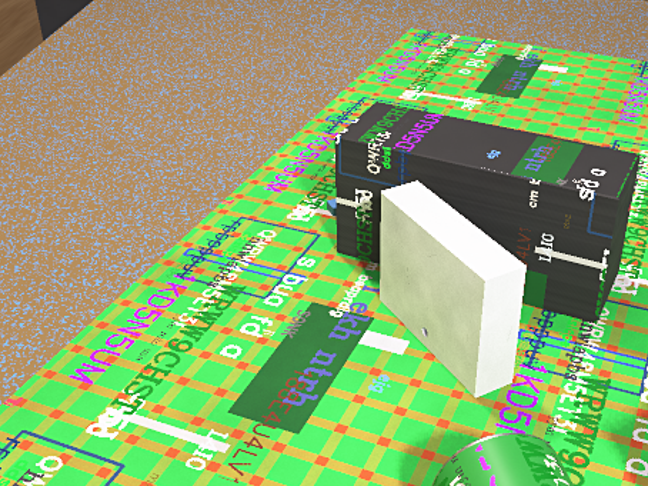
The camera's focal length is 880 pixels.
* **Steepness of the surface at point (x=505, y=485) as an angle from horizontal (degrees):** 14 degrees
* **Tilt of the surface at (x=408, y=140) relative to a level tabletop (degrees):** 0 degrees
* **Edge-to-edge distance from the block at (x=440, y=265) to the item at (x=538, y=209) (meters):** 0.013 m
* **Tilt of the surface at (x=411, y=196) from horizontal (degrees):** 0 degrees
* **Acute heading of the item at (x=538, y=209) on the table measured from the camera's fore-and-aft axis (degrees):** 61 degrees
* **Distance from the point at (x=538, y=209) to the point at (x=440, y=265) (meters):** 0.069 m
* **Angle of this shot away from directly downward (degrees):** 57 degrees
